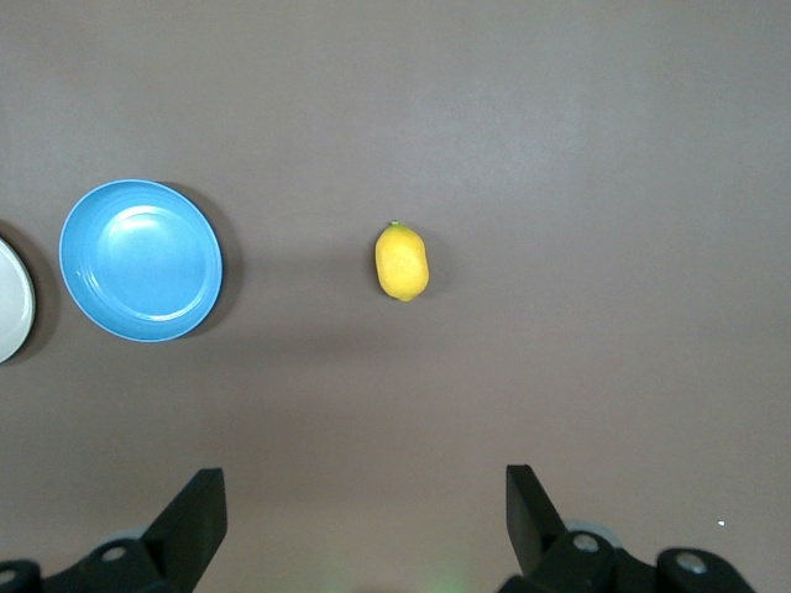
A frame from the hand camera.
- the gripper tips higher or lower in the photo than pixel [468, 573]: Higher.
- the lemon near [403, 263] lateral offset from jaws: Right by 2 cm.
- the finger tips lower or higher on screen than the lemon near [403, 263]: Lower.
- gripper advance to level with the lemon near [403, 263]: 38 cm.
